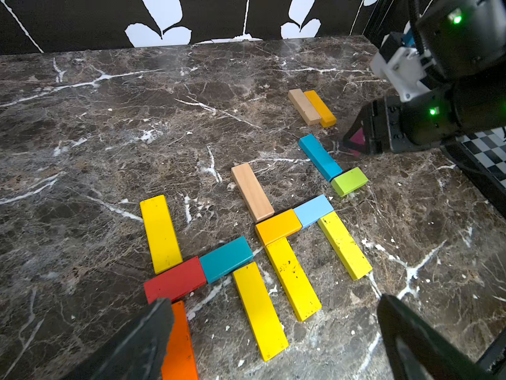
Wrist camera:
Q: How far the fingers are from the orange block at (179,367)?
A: Roughly 0.177 metres.
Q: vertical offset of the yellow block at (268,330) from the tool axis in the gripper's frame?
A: Down: 0.147 metres.
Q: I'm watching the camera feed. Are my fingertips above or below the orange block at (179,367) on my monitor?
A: Above.
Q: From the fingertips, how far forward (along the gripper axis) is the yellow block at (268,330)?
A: Roughly 0.076 metres.
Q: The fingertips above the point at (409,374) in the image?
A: Yes.
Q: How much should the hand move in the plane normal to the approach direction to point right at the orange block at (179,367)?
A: Left: 0.088 metres and down: 0.148 metres.
